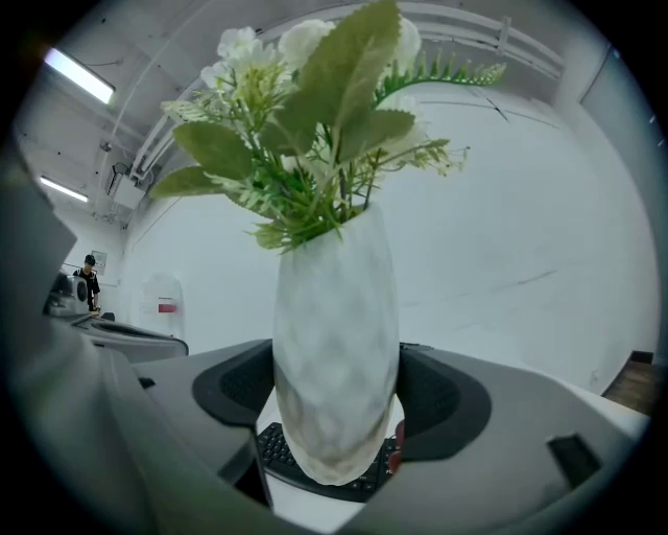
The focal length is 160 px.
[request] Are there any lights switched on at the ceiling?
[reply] Yes, there are lights switched on at the ceiling.
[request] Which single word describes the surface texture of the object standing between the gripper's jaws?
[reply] Dimpled
[request] Estimate depth: the white vase at pixel (334, 366). Roughly is fine.
[reply] 62 millimeters.
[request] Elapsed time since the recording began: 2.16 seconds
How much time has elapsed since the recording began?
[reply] The elapsed time is 2.16 seconds.
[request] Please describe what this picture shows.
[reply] A wide-angle view shows a gripper around a white vase of white flowers and green leaves, with a keyboard behind it and a person in the background of a white room.
